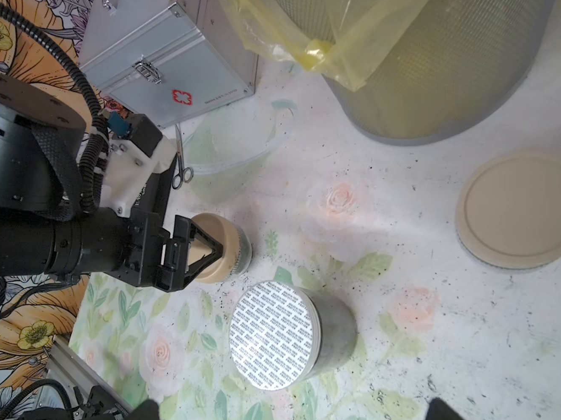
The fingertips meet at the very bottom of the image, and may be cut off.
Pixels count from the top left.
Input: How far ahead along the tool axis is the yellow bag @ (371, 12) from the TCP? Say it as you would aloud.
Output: fourteen centimetres
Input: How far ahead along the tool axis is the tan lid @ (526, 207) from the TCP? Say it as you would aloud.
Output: fourteen centimetres
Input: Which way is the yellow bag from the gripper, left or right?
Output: right
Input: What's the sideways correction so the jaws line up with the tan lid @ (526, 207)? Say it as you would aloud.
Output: seventeen centimetres to the right
